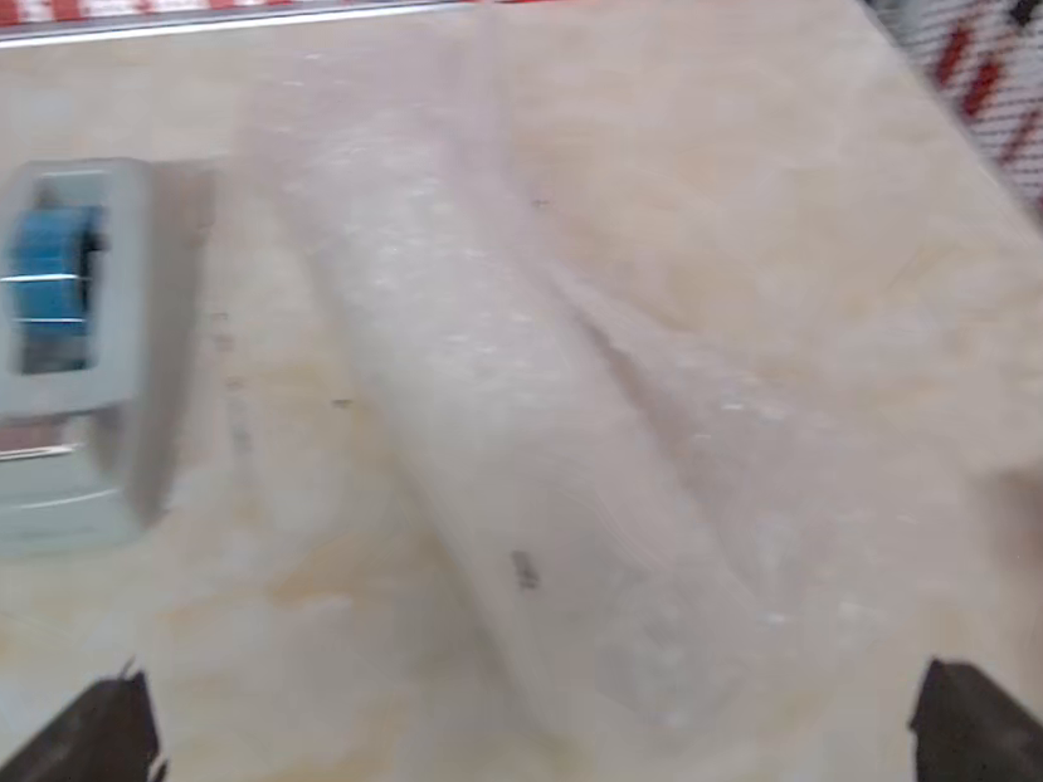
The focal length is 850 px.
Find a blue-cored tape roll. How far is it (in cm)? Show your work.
Position in the image: (49, 260)
Edges: (41, 330), (55, 207)
Span in the image = √((55 − 41)² + (330 − 207)²) = 124 px
Actual span ≈ 3.9 cm
Depth = focal length × actual span ÷ span in the image = 850 × 3.9 ÷ 124 = 26.7 cm
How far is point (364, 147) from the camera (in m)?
0.290
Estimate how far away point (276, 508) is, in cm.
27.9
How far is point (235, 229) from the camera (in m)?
0.354
